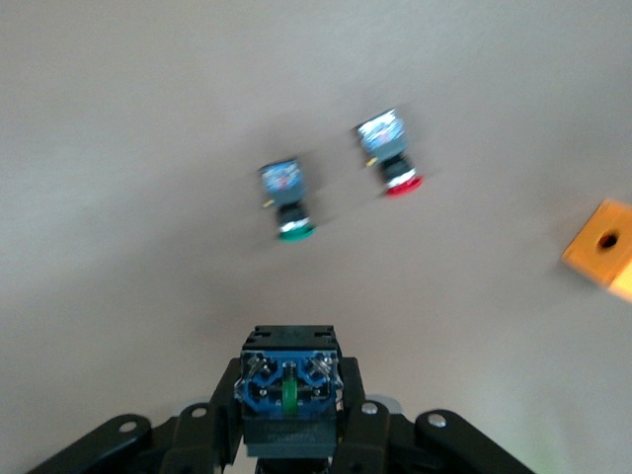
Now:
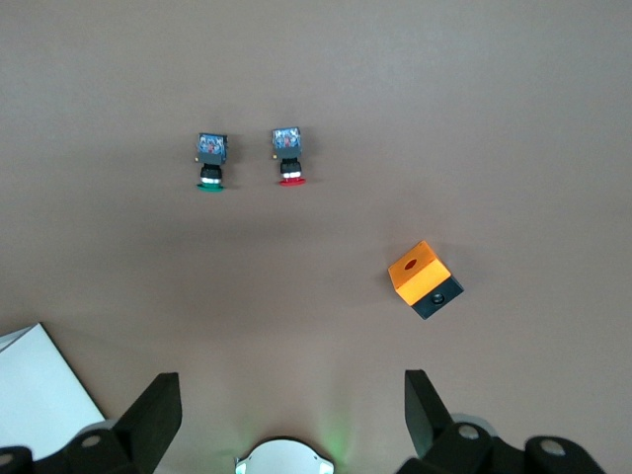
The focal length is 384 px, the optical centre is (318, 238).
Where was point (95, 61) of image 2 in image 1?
[100, 127]
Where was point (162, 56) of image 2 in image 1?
[179, 86]
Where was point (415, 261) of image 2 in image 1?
[615, 233]
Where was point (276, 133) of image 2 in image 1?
[364, 130]
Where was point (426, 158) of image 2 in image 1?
[583, 83]
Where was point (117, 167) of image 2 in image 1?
[171, 249]
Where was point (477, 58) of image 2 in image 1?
out of view
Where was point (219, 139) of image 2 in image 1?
[290, 166]
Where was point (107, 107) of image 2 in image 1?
[134, 179]
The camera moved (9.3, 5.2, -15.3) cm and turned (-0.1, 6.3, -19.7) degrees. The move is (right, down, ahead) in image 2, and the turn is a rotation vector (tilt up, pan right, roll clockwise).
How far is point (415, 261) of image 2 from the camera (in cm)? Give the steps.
Same point in image 1: (615, 233)
Lens distortion: small
Corrected for the turn = (615, 233) rotated by (0.1, -6.3, 19.7) degrees = (539, 319)
Parallax in x = 539 - 415 = 124 px
Pixels from centre = 539 - 318 = 221 px
Depth = (focal length × move right - pixels from centre × move ahead) / parallax = (384 × 9.3 - 221 × (-15.3)) / 124 = (3571.2 - (-3381.3)) / 124 = 6952.5 / 124 = 56.1 cm
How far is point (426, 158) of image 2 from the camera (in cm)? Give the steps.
Same point in image 1: (583, 83)
Lens distortion: small
Corrected for the turn = (583, 83) rotated by (0.1, -6.3, 19.7) degrees = (559, 178)
Parallax in x = 559 - 426 = 133 px
Pixels from centre = 559 - 318 = 241 px
Depth = (focal length × move right - pixels from centre × move ahead) / parallax = (384 × 9.3 - 241 × (-15.3)) / 133 = (3571.2 - (-3687.3)) / 133 = 7258.5 / 133 = 54.6 cm
